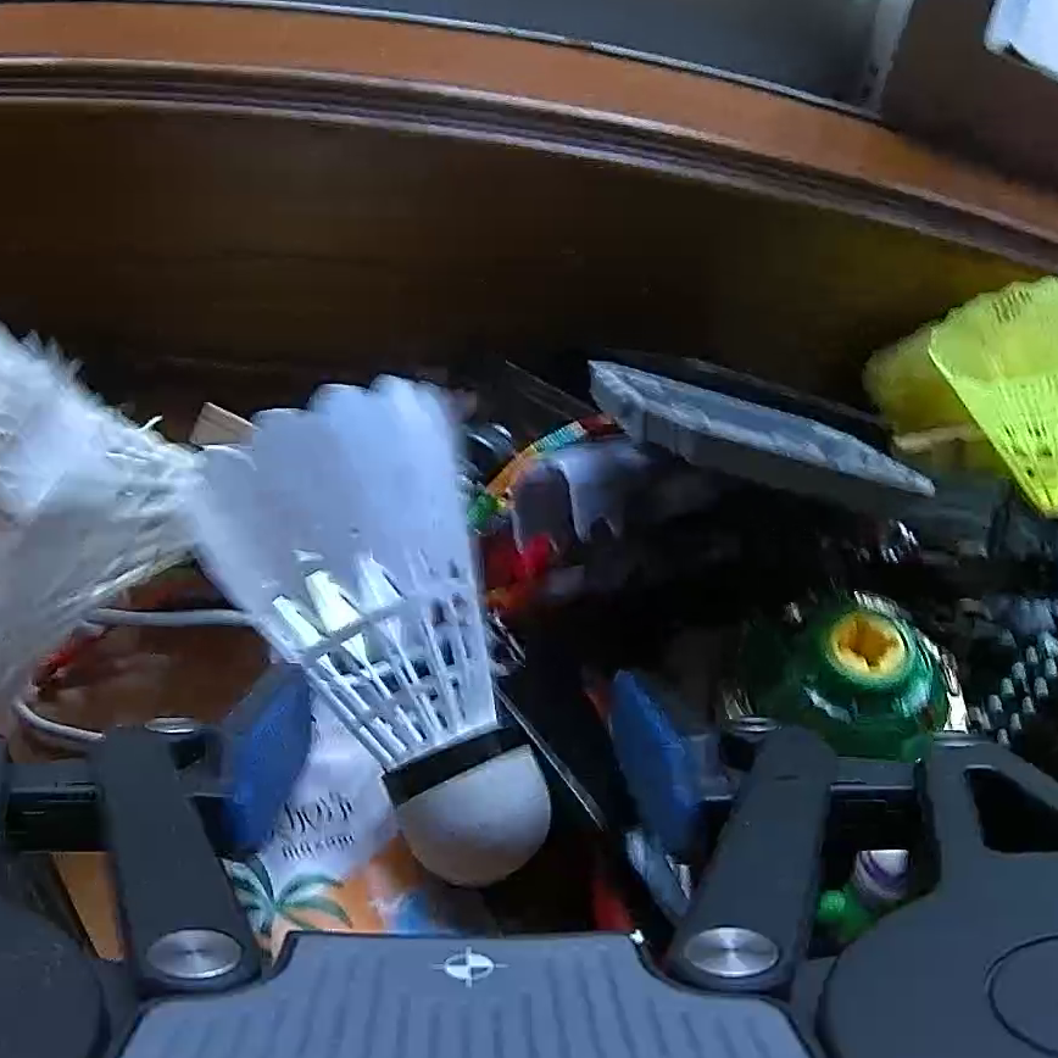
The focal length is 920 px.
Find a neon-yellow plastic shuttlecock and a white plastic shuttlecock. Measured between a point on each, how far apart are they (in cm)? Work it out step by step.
Neon-yellow plastic shuttlecock: at (1033, 355), depth ≈ 22.6 cm
White plastic shuttlecock: at (335, 519), depth ≈ 13.2 cm
Offset in the image plane ≈ 18.6 cm
Depth offset = 22.6 − 13.2 = 9.4 cm
Straight-line distance = √(offset in the image plane² + depth offset²) = √(18.6² + 9.4²) = 20.8 cm
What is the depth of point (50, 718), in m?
0.175
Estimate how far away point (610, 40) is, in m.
0.349
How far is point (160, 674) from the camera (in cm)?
18.8
